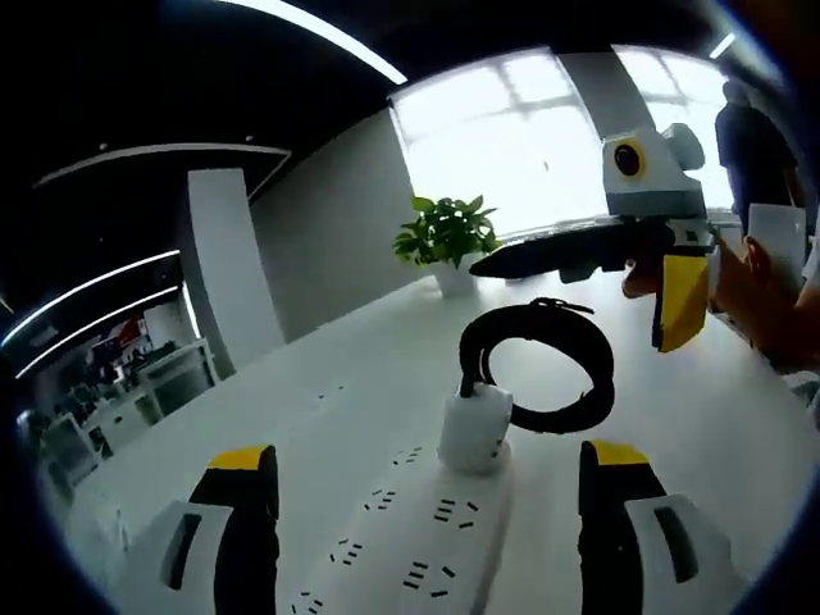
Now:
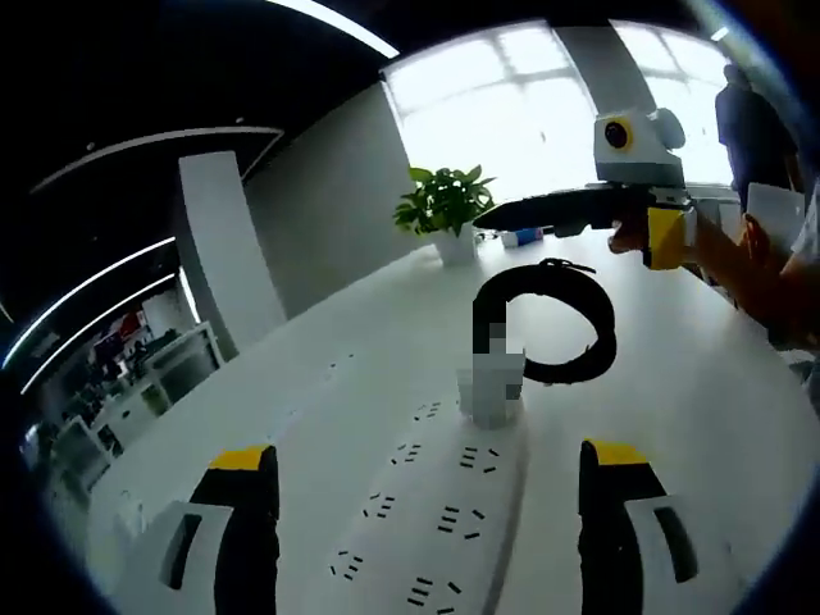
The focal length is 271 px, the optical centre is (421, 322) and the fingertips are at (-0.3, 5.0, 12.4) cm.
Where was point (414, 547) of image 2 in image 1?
[377, 599]
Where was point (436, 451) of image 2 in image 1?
[411, 501]
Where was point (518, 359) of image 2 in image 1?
[504, 406]
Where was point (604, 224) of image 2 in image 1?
[616, 266]
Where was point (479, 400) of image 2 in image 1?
[461, 447]
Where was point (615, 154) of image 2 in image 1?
[627, 183]
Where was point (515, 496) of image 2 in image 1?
[495, 548]
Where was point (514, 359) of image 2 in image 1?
[500, 406]
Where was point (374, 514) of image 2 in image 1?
[340, 560]
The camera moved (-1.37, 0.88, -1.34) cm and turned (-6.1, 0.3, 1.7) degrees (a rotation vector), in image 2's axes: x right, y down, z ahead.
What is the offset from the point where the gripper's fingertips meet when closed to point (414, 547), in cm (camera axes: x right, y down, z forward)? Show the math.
In image 1: (377, 599)
Lens distortion: too large to triangulate
Depth by eye ≈ 10.3 cm
Right of the camera ≈ -0.4 cm
Down from the camera ≈ 11.4 cm
Offset = (right, down, depth) - fingertips = (-0.4, 11.4, 10.3) - (-0.3, 5.0, 12.4) = (-0.1, 6.4, -2.1) cm
If I closed now, would that point be between the fingertips? no
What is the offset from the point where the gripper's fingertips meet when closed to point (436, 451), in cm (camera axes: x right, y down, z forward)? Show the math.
In image 1: (411, 501)
Lens distortion: too large to triangulate
Depth by eye ≈ 16.5 cm
Right of the camera ≈ 1.0 cm
Down from the camera ≈ 8.5 cm
Offset = (right, down, depth) - fingertips = (1.0, 8.5, 16.5) - (-0.3, 5.0, 12.4) = (1.3, 3.5, 4.1) cm
If I closed now, would that point be between the fingertips? no
